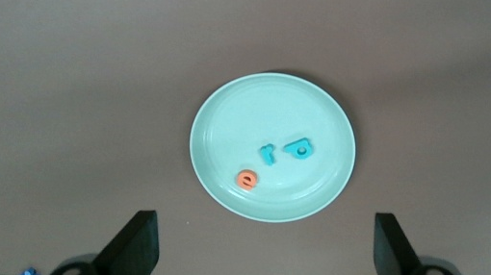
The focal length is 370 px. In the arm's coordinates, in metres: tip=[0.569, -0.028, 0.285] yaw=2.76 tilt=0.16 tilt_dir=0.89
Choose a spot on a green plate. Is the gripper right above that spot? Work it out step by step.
Green plate: at (263, 109)
Where the gripper would land: (293, 75)
Gap right in the picture ≈ -0.037 m
Gap up in the picture ≈ -0.046 m
Picture right, in the arm's axes = (cos(yaw), sin(yaw)) = (cos(2.76), sin(2.76)) = (-0.928, 0.372)
Picture up, in the arm's axes = (-sin(yaw), cos(yaw)) = (-0.372, -0.928)
Move = gap right · picture right + gap up · picture up = -0.037 · (-0.928, 0.372) + (-0.046) · (-0.372, -0.928) = (0.051, 0.029) m
Goal = tip + move = (0.569, -0.028) + (0.051, 0.029) = (0.620, 0.001) m
Distance to move = √(0.051² + 0.029²) = 0.059 m
Lined up (within 0.02 m)? 0.059 ≥ 0.02, so no
